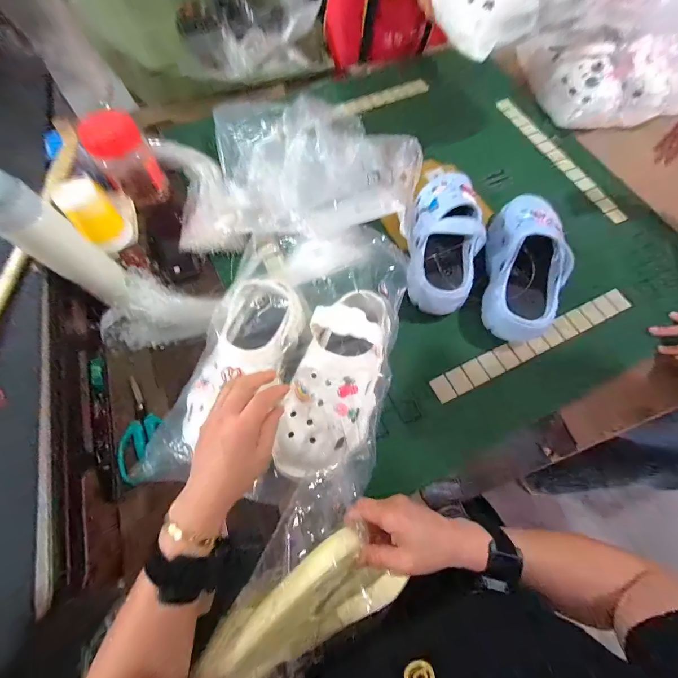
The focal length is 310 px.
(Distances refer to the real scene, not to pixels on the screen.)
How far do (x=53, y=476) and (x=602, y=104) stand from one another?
116.3 cm

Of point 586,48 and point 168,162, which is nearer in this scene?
point 168,162

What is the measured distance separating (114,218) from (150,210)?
0.327 feet

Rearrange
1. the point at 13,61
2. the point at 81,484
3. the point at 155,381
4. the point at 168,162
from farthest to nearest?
the point at 13,61
the point at 168,162
the point at 155,381
the point at 81,484

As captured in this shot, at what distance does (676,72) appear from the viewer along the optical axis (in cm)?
72.8

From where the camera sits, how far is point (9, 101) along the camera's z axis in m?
0.68

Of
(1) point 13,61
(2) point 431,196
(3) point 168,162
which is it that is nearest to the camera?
(2) point 431,196

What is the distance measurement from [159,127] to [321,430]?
0.75 meters

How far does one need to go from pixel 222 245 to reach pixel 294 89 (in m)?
0.51

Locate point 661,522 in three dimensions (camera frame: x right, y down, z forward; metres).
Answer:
(1.112, 0.634, 1.087)

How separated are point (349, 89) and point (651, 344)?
873mm

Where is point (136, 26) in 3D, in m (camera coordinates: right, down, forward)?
(-0.524, -0.807, 0.814)

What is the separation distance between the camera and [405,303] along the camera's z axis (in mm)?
557

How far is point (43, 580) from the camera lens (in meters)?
0.31

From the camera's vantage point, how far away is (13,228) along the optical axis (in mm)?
362

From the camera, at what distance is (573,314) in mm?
544

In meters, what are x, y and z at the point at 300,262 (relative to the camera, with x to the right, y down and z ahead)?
(-0.070, -0.139, 0.567)

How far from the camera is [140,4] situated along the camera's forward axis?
0.80m

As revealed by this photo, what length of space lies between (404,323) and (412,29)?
0.79m

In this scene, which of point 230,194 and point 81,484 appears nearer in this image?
point 81,484

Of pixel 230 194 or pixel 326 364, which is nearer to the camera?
pixel 326 364

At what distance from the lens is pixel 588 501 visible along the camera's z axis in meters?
1.01

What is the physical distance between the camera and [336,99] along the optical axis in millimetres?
819
